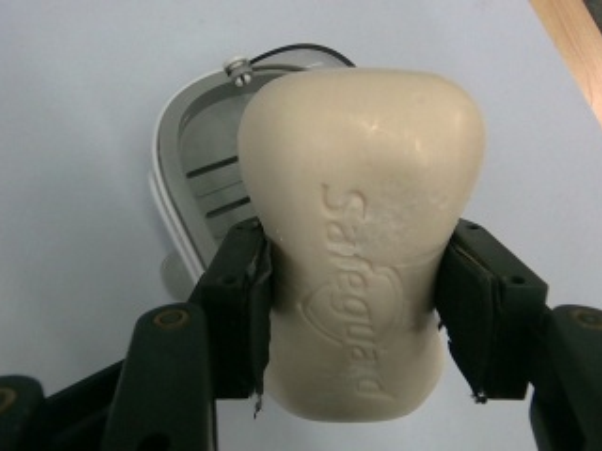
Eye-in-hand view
Point x=10, y=171 or the dish at x=194, y=170: which one is farther away from the camera?

I think point x=10, y=171.

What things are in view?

A bar of soap held between black gripper fingers, and a grey slotted dish on a pale surface.

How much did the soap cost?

I can't tell the soap's price from the photo.

Which has the lower depth value, point x=516, y=49 or point x=271, y=126?

Pretty sure it's point x=271, y=126.

Report the point-to-point distance between point x=582, y=339 and the dish at x=194, y=170.

The distance is about 128 millimeters.

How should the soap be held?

Gently but firmly, at its narrow middle.

